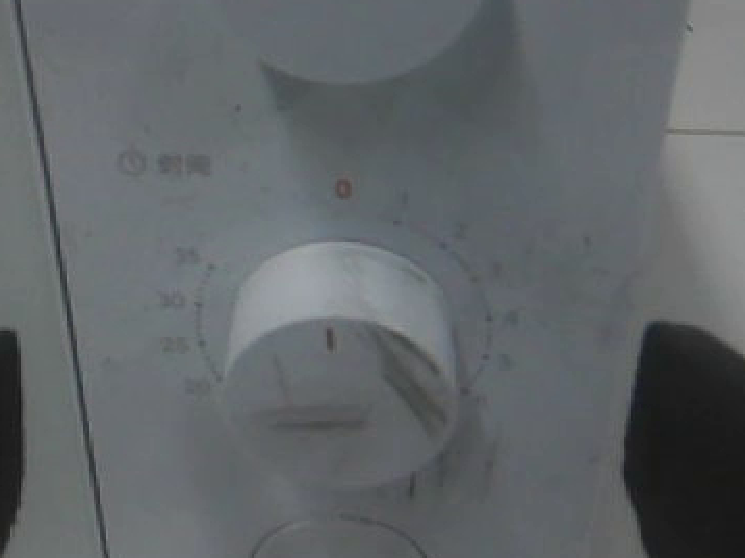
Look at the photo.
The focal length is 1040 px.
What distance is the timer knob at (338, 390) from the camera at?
Its depth is about 6.2 in.
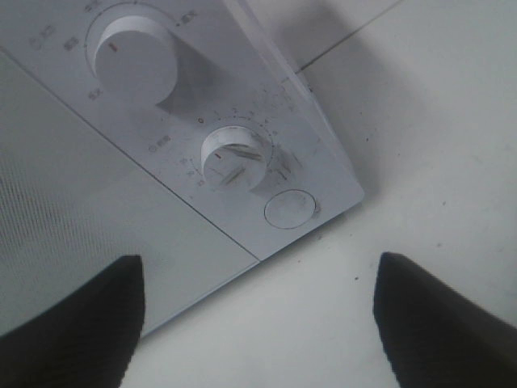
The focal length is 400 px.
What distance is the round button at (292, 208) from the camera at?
Its depth is about 10.7 in.
